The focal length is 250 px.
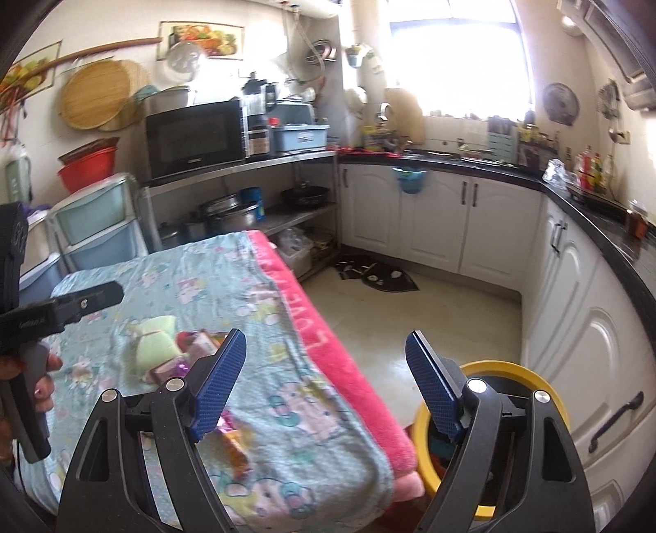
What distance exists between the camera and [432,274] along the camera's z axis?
58.48 inches

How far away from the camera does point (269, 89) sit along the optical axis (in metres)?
1.007

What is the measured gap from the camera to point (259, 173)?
153.1 centimetres

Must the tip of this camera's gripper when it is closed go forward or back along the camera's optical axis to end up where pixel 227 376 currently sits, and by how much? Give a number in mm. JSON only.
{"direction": "back", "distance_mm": 34}

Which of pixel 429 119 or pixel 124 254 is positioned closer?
pixel 124 254

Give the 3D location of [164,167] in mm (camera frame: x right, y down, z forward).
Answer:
(-600, -376, 741)

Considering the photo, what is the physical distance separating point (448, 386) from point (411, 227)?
4.824ft

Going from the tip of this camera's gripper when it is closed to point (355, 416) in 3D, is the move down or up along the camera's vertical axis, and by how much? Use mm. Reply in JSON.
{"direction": "down", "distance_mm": 131}

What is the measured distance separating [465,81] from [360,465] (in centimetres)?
214.2

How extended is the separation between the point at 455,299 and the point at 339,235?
35.08 inches

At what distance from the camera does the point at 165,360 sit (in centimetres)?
29.8

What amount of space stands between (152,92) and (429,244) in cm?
175.3

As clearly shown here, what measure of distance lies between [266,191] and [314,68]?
102.9cm

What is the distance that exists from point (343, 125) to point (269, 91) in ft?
2.596

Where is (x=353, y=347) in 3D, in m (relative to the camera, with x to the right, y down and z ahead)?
(0.123, 0.349, 1.079)

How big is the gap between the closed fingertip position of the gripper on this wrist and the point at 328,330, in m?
0.279

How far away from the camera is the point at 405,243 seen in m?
1.510

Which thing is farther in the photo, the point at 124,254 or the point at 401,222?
the point at 401,222

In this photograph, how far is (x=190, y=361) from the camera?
11.55 inches

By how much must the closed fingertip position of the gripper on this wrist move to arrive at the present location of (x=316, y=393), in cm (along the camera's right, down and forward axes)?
(-1.3, 11.8, 15.6)

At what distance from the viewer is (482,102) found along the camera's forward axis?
1242 mm

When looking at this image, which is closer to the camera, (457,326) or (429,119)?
(457,326)

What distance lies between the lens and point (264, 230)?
1238 millimetres

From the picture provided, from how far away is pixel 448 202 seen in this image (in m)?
1.223

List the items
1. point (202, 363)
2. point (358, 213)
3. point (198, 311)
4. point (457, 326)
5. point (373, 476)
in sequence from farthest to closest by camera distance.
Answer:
point (358, 213), point (457, 326), point (198, 311), point (373, 476), point (202, 363)

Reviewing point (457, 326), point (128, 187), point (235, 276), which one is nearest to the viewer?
point (235, 276)

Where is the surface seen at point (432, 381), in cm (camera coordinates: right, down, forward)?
(4.1, 4.3, 8.4)
